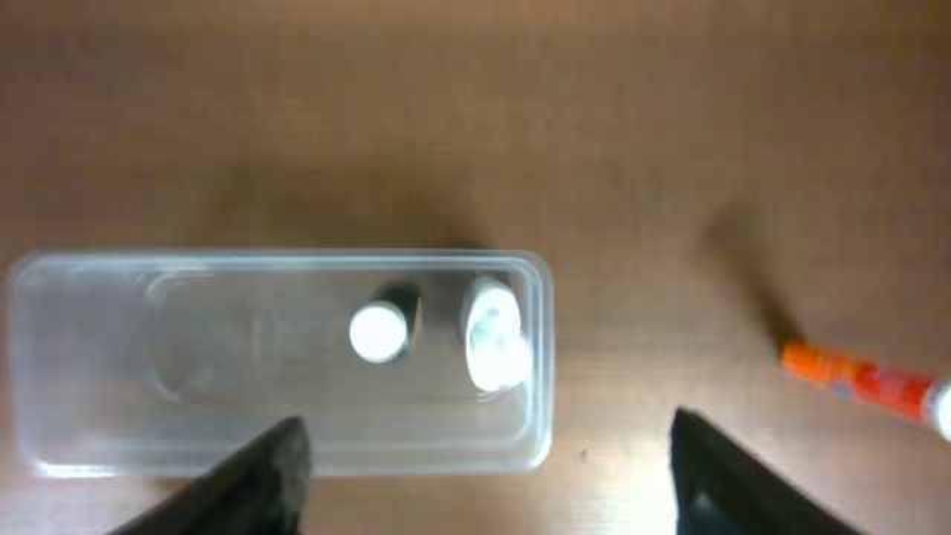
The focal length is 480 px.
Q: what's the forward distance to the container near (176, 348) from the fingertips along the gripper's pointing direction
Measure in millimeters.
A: 254 millimeters.
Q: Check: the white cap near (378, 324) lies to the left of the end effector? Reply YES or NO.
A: YES.
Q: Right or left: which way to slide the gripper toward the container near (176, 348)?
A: Left.
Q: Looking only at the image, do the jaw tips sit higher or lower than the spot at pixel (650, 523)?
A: Higher.
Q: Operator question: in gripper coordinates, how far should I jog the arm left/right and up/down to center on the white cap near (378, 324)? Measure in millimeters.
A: Left 55 millimeters, then down 75 millimeters.
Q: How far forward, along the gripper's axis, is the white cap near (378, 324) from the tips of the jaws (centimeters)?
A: 16.6 centimeters.
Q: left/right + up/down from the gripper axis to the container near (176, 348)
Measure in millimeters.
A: Left 243 millimeters, then down 153 millimeters.
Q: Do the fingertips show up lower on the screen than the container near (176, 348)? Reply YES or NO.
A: YES.
